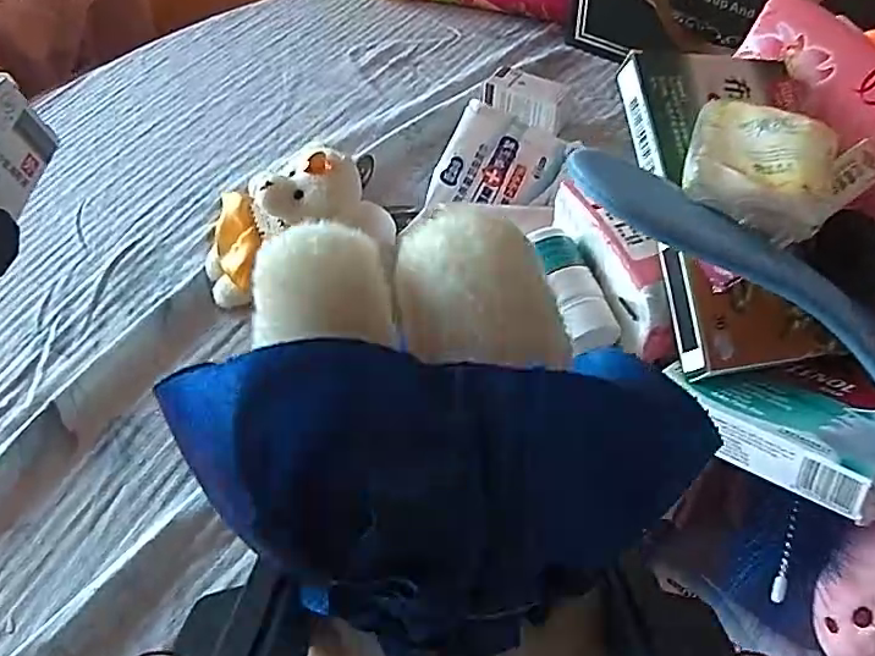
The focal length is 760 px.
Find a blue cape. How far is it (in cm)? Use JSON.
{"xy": [430, 507], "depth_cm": 8.5}
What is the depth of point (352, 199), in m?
0.395
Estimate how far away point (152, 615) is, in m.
0.317
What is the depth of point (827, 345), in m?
0.297
